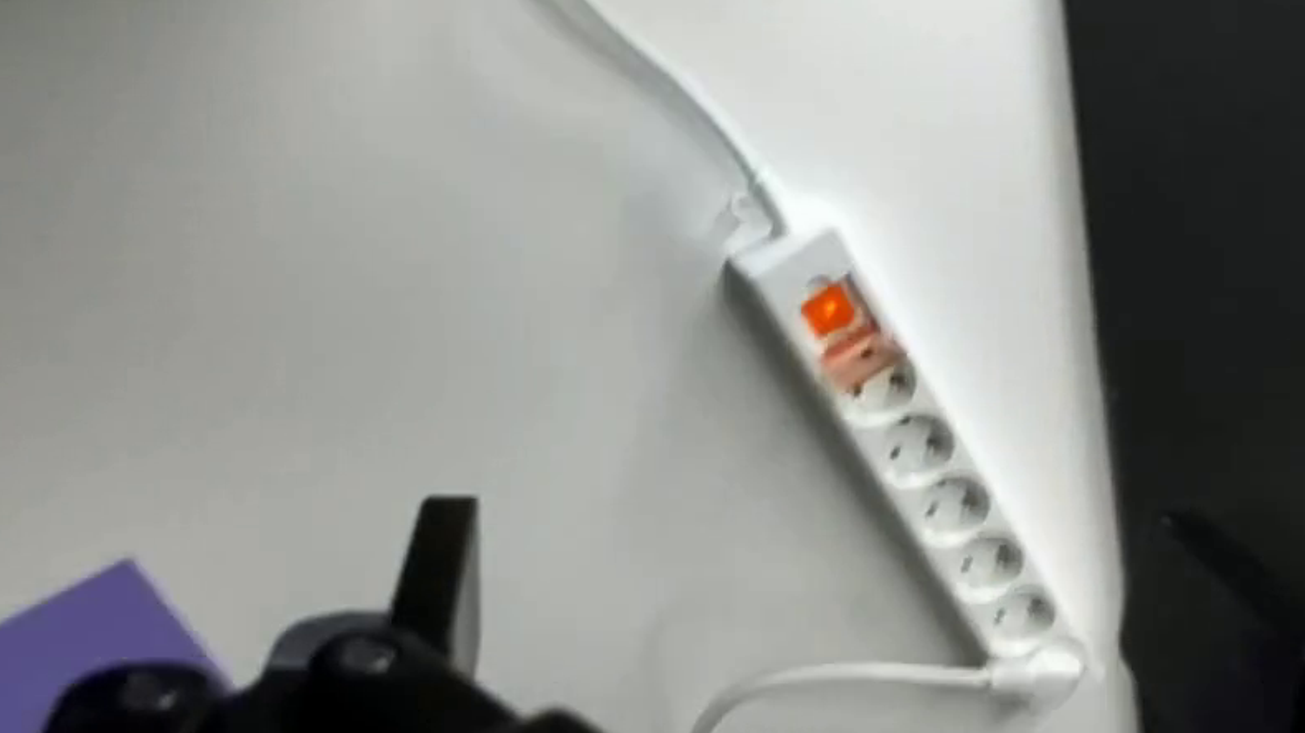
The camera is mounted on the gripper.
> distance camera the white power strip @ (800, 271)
Roughly 56.2 cm.
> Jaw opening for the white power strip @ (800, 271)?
That'd be about 5.1 cm.
